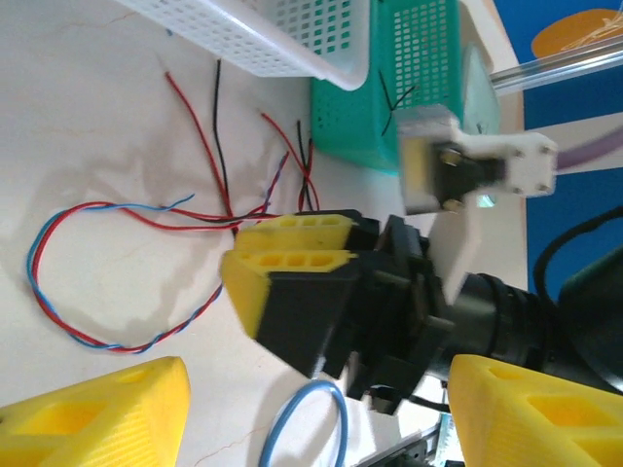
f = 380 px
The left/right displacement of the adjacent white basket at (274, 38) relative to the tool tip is 2.8 cm to the left.
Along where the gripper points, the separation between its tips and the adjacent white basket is 21.4 cm.
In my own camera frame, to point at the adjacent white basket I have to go up.
